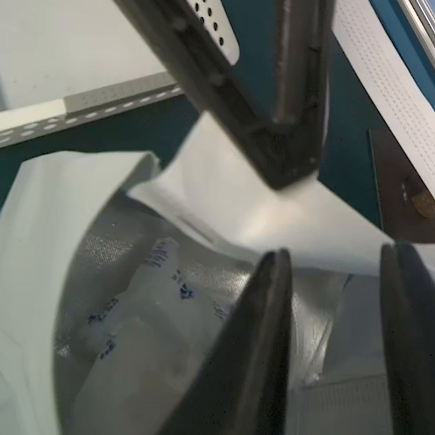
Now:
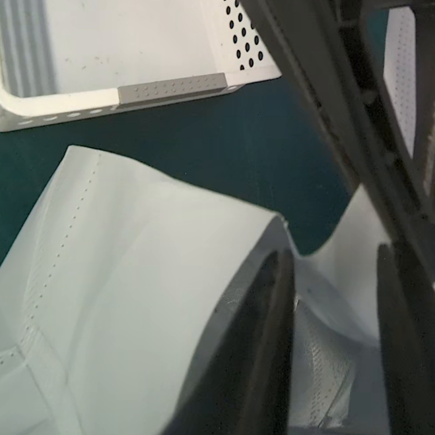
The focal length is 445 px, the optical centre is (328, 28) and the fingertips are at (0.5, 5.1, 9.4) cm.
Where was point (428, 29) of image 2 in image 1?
out of view
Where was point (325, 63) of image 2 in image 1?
[130, 0]
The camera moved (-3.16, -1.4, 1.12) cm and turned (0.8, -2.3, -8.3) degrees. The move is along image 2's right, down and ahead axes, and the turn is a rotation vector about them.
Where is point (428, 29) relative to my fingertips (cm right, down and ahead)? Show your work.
In image 1: out of view, so can't triangulate
Estimated depth ≈ 11.6 cm
Right of the camera = (x − centre x) × depth / focal length = (428 − 328) × 11.6 / 445 = 2.6 cm
Down from the camera = (y − centre y) × depth / focal length = (29 − 28) × 11.6 / 445 = 0.0 cm
Offset = (right, down, depth) − fingertips = (2.6, 0.0, 11.6) − (0.5, 5.1, 9.4) = (2.1, -5.1, 2.2) cm
Between the fingers? no
